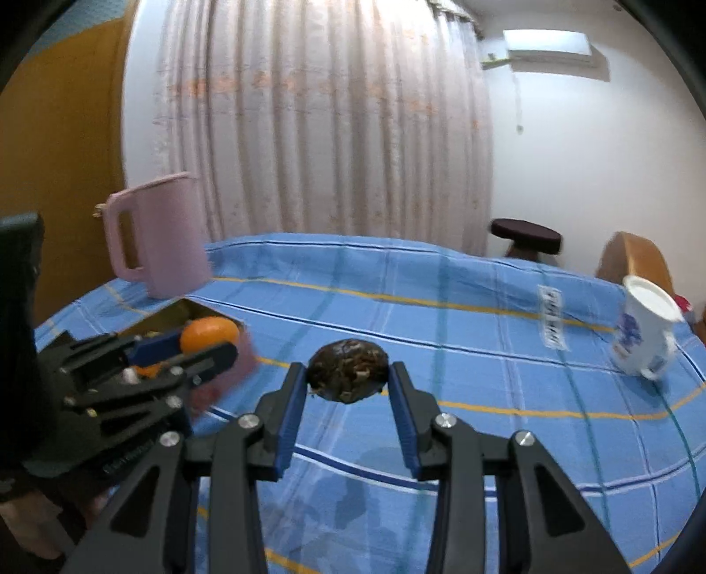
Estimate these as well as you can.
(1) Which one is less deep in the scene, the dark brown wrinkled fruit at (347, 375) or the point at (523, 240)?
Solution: The dark brown wrinkled fruit at (347, 375)
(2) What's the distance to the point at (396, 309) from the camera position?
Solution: Approximately 34.3 cm
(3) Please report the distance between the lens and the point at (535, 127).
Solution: Approximately 152.7 cm
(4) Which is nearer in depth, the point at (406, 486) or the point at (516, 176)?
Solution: The point at (406, 486)
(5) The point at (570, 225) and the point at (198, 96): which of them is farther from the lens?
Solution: The point at (570, 225)
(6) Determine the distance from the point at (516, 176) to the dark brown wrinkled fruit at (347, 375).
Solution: Approximately 264.0 cm
